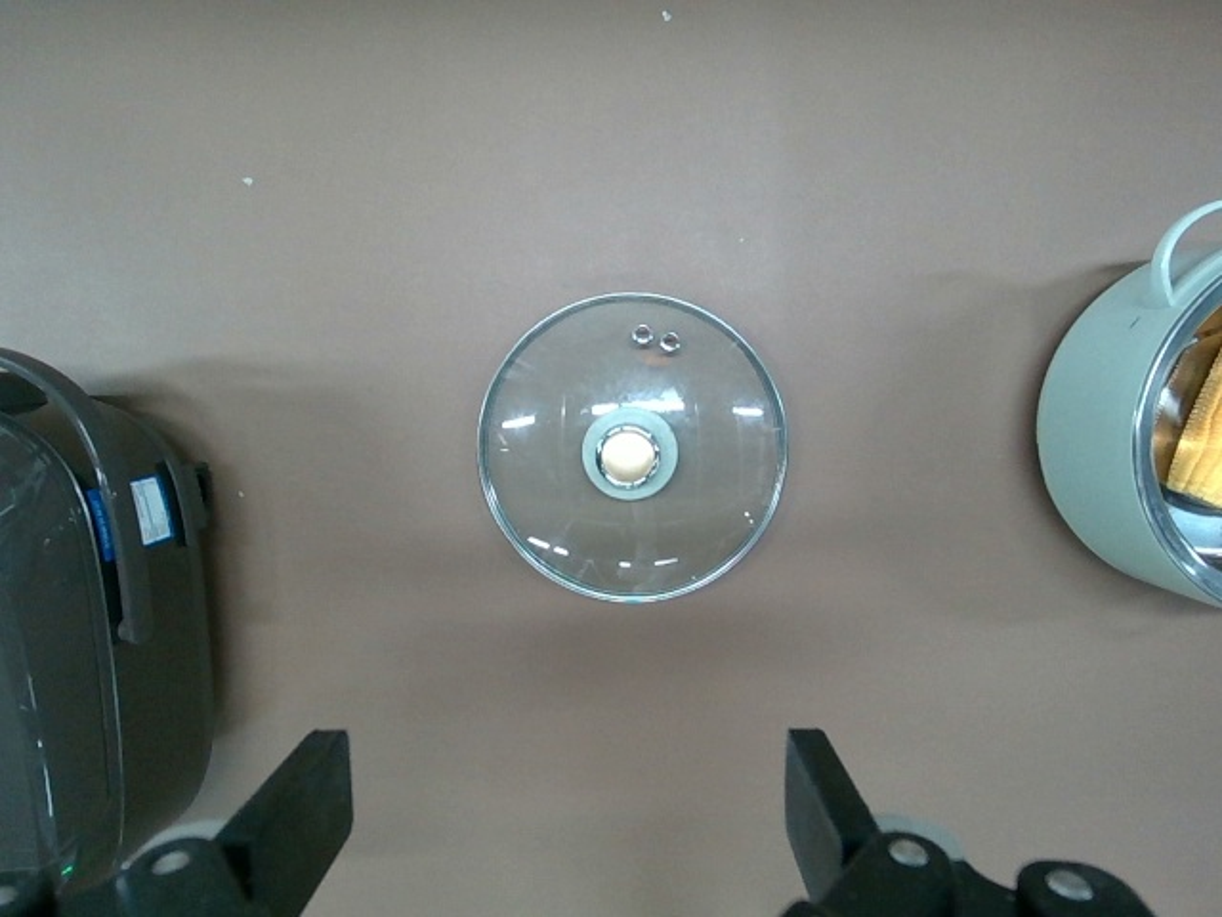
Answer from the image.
Hey, how wide's the lid? 23.5cm
